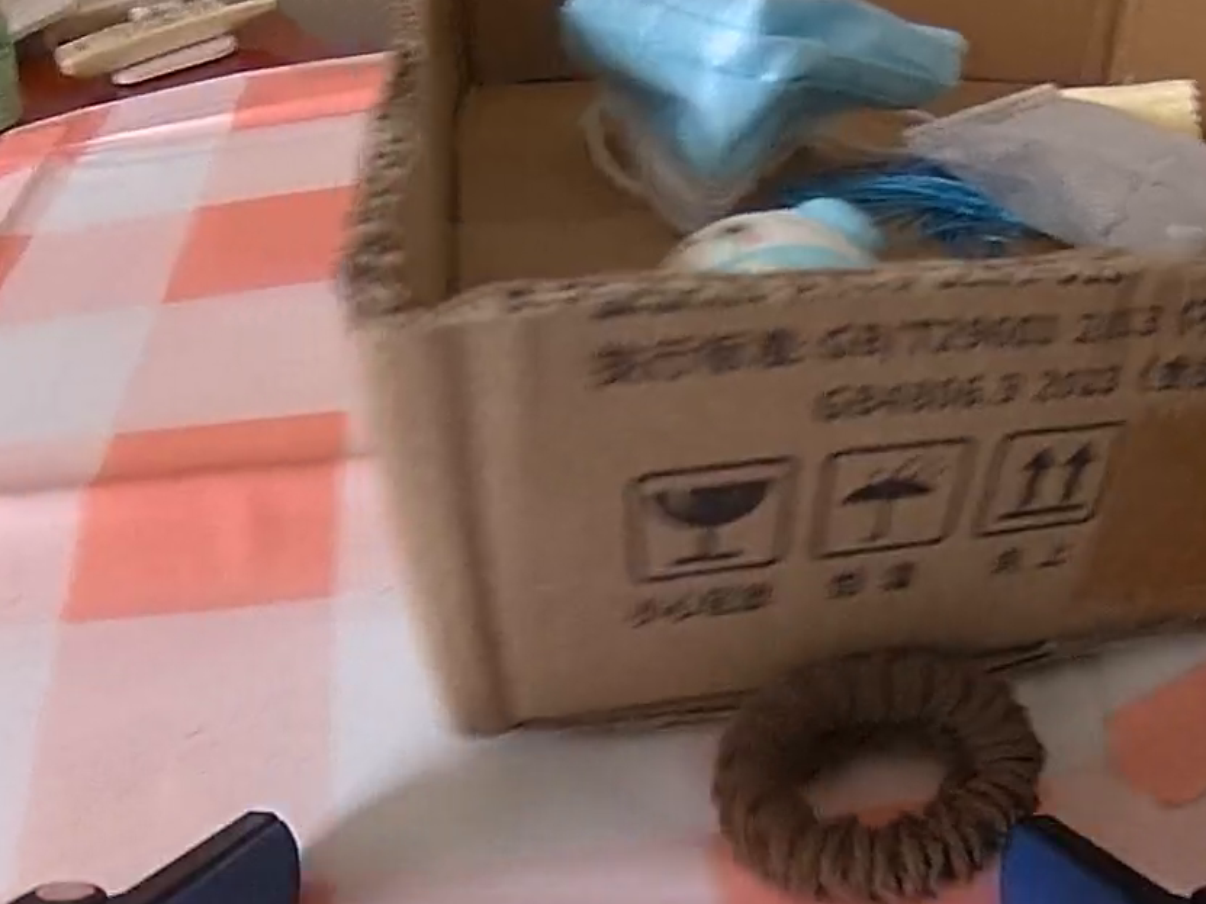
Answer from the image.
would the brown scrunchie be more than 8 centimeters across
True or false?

False

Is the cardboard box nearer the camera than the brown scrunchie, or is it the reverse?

The cardboard box

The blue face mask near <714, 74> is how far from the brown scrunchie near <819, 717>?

13.3 centimeters

